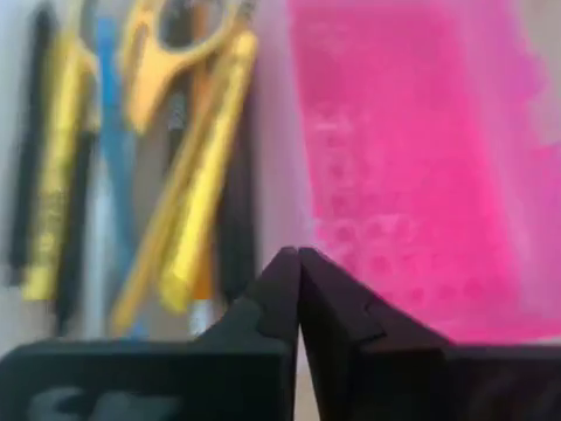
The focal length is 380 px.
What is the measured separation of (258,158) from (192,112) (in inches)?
1.58

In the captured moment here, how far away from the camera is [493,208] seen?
221mm

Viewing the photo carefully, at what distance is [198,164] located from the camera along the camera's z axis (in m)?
0.181

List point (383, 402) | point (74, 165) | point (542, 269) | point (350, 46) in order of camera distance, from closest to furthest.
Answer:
point (383, 402)
point (74, 165)
point (542, 269)
point (350, 46)

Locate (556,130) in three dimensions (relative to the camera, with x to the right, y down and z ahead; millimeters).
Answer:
(177, -51, 251)

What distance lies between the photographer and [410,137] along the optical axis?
22.2 centimetres

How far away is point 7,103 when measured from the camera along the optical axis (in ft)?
0.588

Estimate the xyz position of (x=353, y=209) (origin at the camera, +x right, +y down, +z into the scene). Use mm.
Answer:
(38, 0, 203)

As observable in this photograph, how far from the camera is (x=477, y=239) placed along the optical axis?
21.4 centimetres

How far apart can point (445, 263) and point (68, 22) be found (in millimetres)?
234

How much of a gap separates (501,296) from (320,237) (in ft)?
0.339

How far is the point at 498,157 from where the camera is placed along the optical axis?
22.7 centimetres

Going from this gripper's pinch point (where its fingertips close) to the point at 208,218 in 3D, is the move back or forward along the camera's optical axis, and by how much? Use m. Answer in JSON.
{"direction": "forward", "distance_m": 0.064}

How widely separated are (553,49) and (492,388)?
31.5 centimetres

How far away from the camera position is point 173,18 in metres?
0.187

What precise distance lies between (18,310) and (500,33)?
0.292 m

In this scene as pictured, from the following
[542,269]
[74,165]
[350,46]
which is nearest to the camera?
[74,165]

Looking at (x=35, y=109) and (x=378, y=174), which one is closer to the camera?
(x=35, y=109)

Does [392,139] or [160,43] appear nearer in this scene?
[160,43]

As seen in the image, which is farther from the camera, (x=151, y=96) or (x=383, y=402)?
(x=151, y=96)

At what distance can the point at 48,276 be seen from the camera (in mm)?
152

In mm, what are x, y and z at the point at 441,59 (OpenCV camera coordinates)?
(100, -95, 241)

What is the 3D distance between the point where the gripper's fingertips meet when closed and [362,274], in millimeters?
94

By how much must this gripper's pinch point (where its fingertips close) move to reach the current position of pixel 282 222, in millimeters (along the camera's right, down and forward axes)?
(-4, -12, 76)

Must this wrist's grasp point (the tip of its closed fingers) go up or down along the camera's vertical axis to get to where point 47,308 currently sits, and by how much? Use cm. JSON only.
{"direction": "down", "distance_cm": 2.3}

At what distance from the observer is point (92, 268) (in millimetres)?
164

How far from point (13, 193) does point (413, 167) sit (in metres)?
0.200
